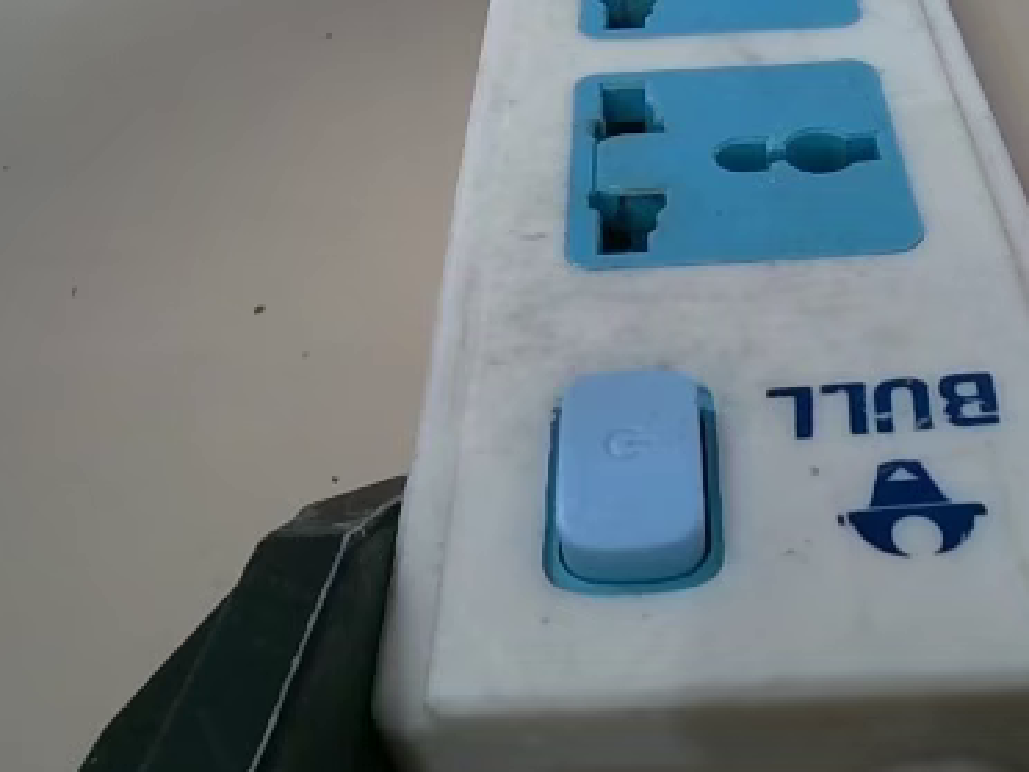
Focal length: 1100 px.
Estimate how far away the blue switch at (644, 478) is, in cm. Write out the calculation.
True size ~ 1.1 cm
Edge pixels: (554, 478), (706, 478)
Size in pixels = 706 - 554 = 152 px
Distance = focal length * true size / size in pixels = 1100 * 1.1 / 152 = 8.0 cm
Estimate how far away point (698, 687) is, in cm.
6.9
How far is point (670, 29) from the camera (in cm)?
12.5
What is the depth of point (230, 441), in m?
0.14
